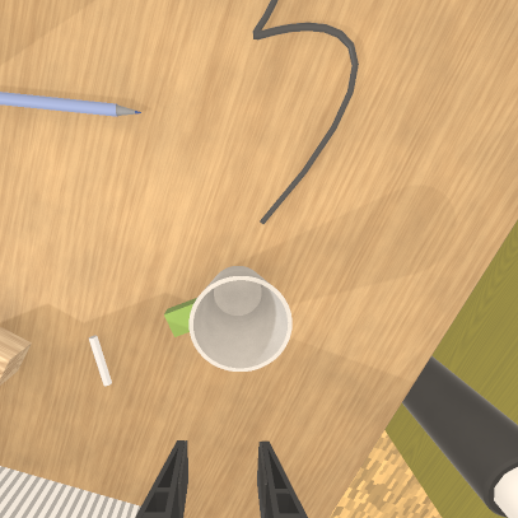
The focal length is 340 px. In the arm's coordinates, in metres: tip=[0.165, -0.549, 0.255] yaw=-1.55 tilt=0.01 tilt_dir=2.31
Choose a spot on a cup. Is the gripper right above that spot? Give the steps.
Cup: pixel (239, 321)
Going straight down, the gripper lands at: (226, 298)
Offset right in the picture ≈ 0.013 m
Offset up in the picture ≈ -0.018 m
Picture right, in the arm's axes = (cos(yaw), sin(yaw)) = (cos(-1.55), sin(-1.55)) = (0.021, -1.000)
Picture up, in the arm's axes = (-sin(yaw), cos(yaw)) = (1.000, 0.021)
Move = offset right × picture right + offset up × picture up = 0.013 × (0.021, -1.000) + (-0.018) × (1.000, 0.021) = (-0.018, -0.013) m
New position = tip + move = (0.165, -0.549) + (-0.018, -0.013) = (0.147, -0.562) m
Length of the move = √((-0.018)² + (-0.013)²) = 0.022 m
Lined up (within 0.02 m)? 0.022 ≥ 0.02, so no
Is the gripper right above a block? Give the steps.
Block: pixel (180, 317)
Going straight down, the gripper lands at: (226, 298)
Offset right in the picture ≈ -0.041 m
Offset up in the picture ≈ -0.015 m
Picture right, in the arm's axes = (cos(yaw), sin(yaw)) = (cos(-1.55), sin(-1.55)) = (0.021, -1.000)
Picture up, in the arm's axes = (-sin(yaw), cos(yaw)) = (1.000, 0.021)
Move = offset right × picture right + offset up × picture up = -0.041 × (0.021, -1.000) + (-0.015) × (1.000, 0.021) = (-0.016, 0.041) m
New position = tip + move = (0.165, -0.549) + (-0.016, 0.041) = (0.149, -0.508) m
Length of the move = √((-0.016)² + 0.041²) = 0.044 m
Lined up (within 0.02 m)? 0.044 ≥ 0.02, so no
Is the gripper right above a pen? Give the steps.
Pen: pixel (52, 103)
Going straight down, the gripper lands at: (226, 298)
Offset right in the picture ≈ -0.137 m
Offset up in the picture ≈ 0.156 m
Picture right, in the arm's axes = (cos(yaw), sin(yaw)) = (cos(-1.55), sin(-1.55)) = (0.021, -1.000)
Picture up, in the arm's axes = (-sin(yaw), cos(yaw)) = (1.000, 0.021)
Move = offset right × picture right + offset up × picture up = -0.137 × (0.021, -1.000) + 0.156 × (1.000, 0.021) = (0.153, 0.140) m
New position = tip + move = (0.165, -0.549) + (0.153, 0.140) = (0.318, -0.409) m
Length of the move = √(0.153² + 0.140²) = 0.207 m
Lined up (within 0.02 m)? 0.207 ≥ 0.02, so no
